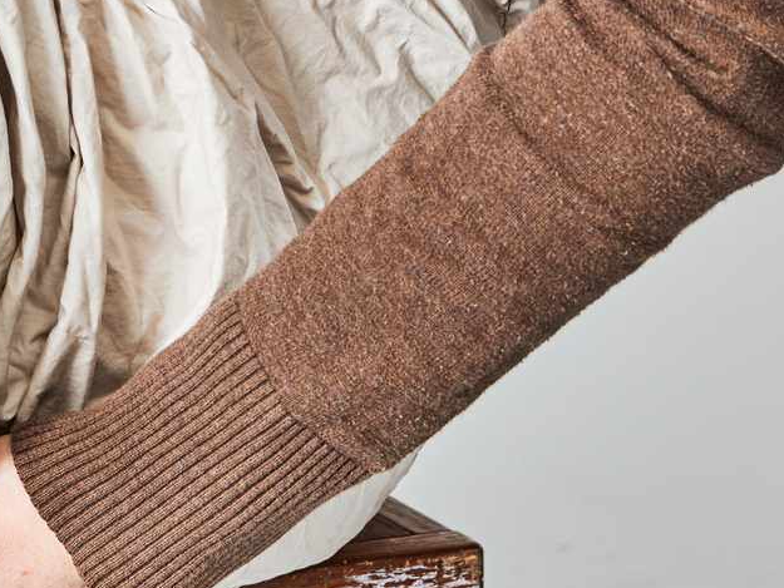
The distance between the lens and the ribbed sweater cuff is 81.8 cm.
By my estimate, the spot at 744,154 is 72.7 cm from the camera.
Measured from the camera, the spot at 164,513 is 82.2 cm away.
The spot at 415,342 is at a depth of 76.4 cm.
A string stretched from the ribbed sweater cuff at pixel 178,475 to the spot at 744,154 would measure 21.6 cm.
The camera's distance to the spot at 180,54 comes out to 86.1 cm.
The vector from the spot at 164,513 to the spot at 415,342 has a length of 11.4 cm.
